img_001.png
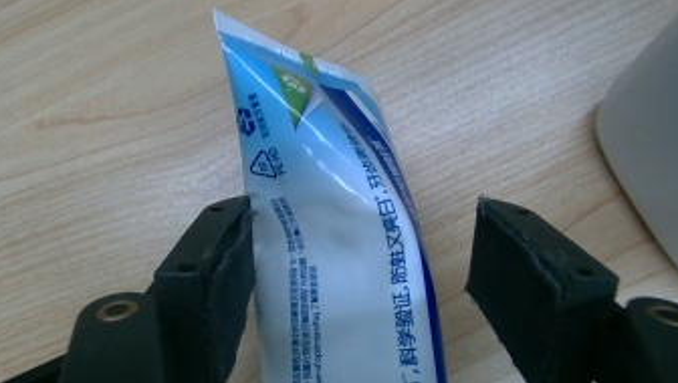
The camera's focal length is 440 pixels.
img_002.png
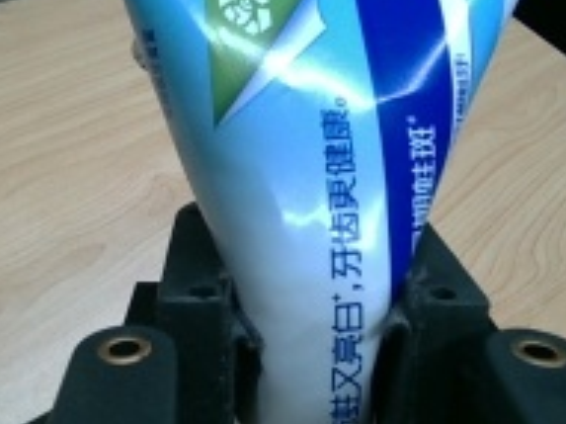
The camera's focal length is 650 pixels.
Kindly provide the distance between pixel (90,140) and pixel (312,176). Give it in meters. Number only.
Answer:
0.272
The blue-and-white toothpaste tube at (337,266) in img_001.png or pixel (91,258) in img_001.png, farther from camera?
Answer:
pixel (91,258) in img_001.png
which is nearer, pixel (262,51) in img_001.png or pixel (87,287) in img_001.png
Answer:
pixel (262,51) in img_001.png
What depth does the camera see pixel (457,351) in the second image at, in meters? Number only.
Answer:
0.081
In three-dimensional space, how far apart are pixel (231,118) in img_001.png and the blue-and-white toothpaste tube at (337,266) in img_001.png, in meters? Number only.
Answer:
0.070
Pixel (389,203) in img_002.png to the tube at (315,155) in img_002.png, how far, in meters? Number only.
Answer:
0.011
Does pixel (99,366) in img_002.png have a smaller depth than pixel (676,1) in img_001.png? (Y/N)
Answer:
Y
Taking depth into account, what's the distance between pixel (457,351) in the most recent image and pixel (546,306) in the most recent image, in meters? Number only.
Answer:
0.279
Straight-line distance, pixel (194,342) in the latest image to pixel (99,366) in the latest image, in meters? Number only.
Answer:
0.013
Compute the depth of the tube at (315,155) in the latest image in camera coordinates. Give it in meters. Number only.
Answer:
0.078
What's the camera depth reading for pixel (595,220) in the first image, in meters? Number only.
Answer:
0.125
